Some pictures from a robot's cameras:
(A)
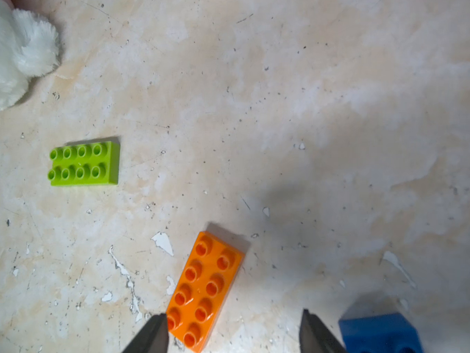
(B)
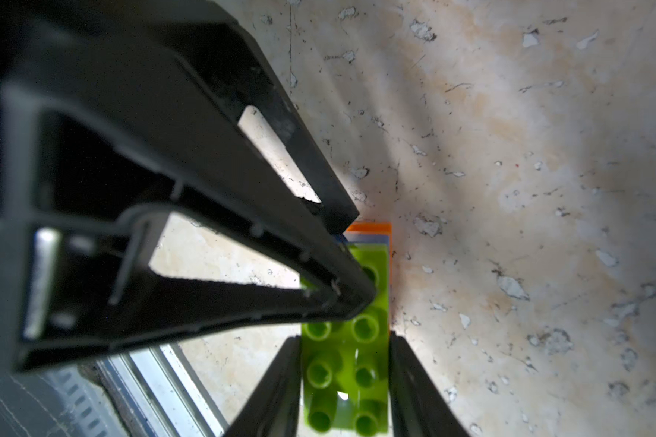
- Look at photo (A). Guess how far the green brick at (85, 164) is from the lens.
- About 18.5 centimeters.
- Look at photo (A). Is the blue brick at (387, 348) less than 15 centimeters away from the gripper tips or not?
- yep
